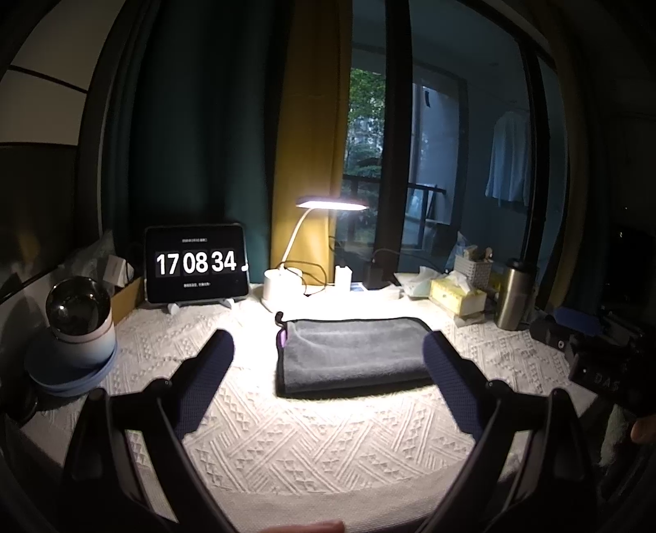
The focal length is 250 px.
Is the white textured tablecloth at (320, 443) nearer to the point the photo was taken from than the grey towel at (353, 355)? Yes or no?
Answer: yes
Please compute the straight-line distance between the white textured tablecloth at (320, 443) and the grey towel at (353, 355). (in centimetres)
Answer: about 18.0 centimetres
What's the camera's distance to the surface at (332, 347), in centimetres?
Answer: about 41.9 centimetres
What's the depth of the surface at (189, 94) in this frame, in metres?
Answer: about 0.438 metres
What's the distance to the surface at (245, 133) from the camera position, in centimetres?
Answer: about 50.2 centimetres
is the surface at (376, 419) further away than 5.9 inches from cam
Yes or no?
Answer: yes
